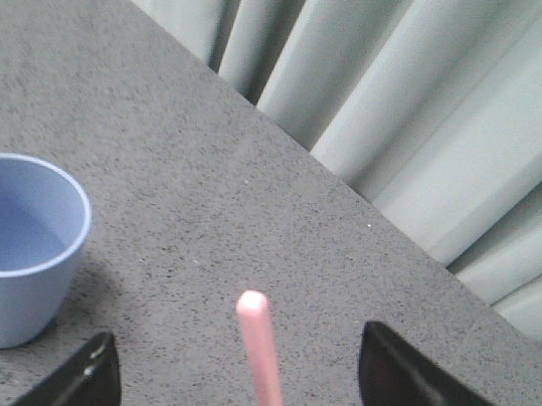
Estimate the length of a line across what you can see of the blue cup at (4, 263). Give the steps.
True size ≈ 11.4 cm
Endpoints: (4, 154), (4, 347)
Size in pixels = 347 - 154 = 193 px
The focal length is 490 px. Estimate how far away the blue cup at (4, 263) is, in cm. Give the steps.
Depth = focal length × true size / size in pixels = 490 × 11.4 / 193 = 28.9 cm
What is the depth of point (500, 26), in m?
0.412
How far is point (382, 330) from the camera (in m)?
0.108
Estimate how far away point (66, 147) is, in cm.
42.3
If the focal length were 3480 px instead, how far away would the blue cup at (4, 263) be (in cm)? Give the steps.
Depth = focal length × true size / size in pixels = 3480 × 11.4 / 193 = 205.6 cm
